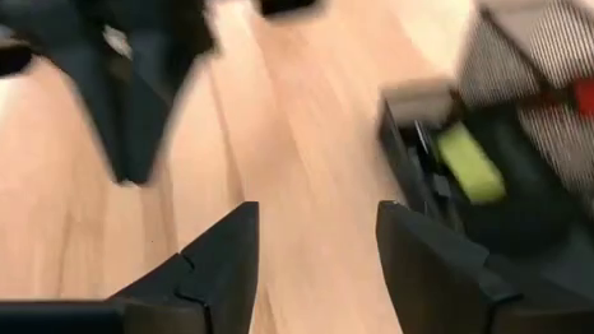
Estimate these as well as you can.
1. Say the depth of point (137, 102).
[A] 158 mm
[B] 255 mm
A
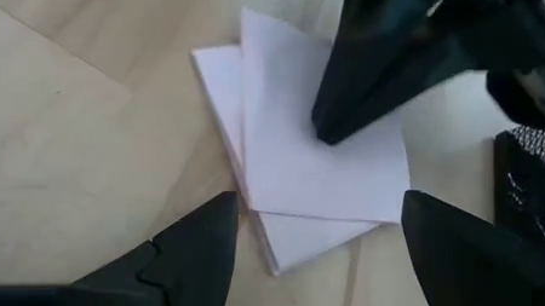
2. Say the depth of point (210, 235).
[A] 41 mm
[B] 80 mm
B
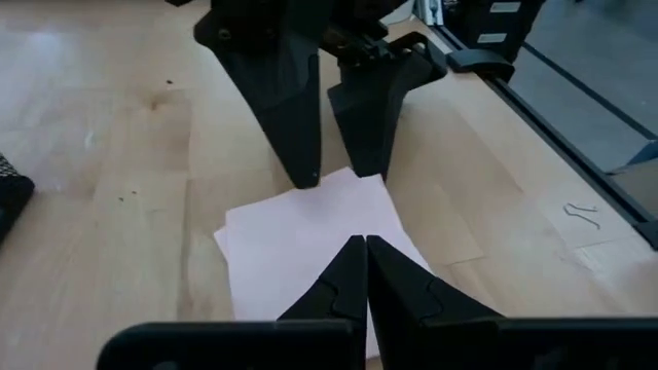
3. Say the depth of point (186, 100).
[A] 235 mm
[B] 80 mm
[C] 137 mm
A
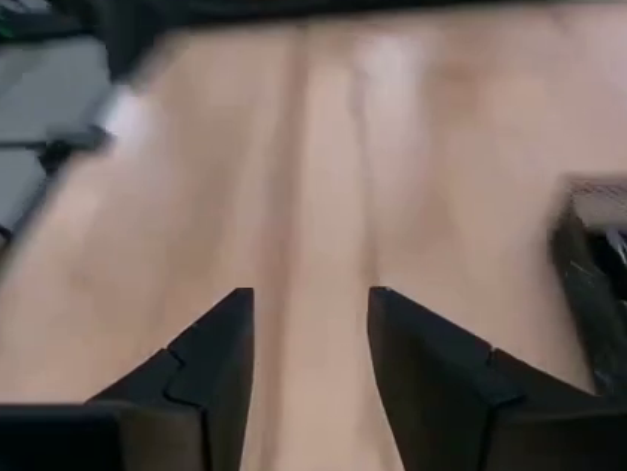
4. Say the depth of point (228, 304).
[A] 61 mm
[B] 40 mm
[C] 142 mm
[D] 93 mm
D
